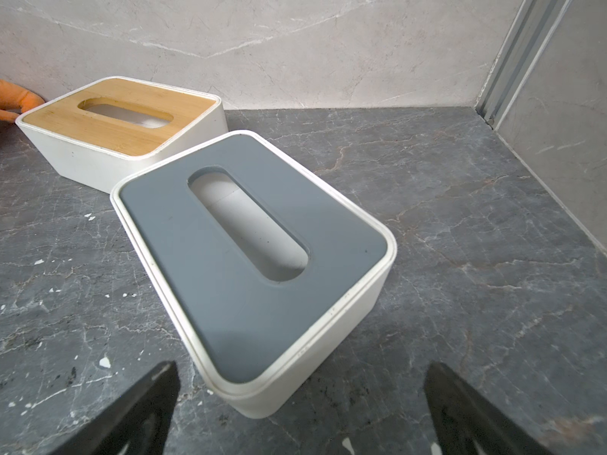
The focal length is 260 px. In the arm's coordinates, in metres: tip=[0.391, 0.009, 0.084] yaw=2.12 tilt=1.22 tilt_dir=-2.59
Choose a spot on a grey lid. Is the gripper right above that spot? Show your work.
Grey lid: at (249, 315)
Where the gripper would land: (307, 414)
Error right in the picture: about -0.029 m
Error up in the picture: about 0.029 m
Picture right, in the arm's axes = (cos(yaw), sin(yaw)) = (cos(2.12), sin(2.12)) = (-0.522, 0.853)
Picture up, in the arm's axes = (-sin(yaw), cos(yaw)) = (-0.853, -0.522)
Move = error right * picture right + error up * picture up = -0.029 * (-0.522, 0.853) + 0.029 * (-0.853, -0.522) = (-0.010, -0.040) m
Target = tip + move = (0.391, 0.009) + (-0.010, -0.040) = (0.381, -0.031) m
Distance to move = sqrt((-0.010)^2 + (-0.040)^2) = 0.041 m
Lined up (within 0.02 m)? 0.041 >= 0.02, so no
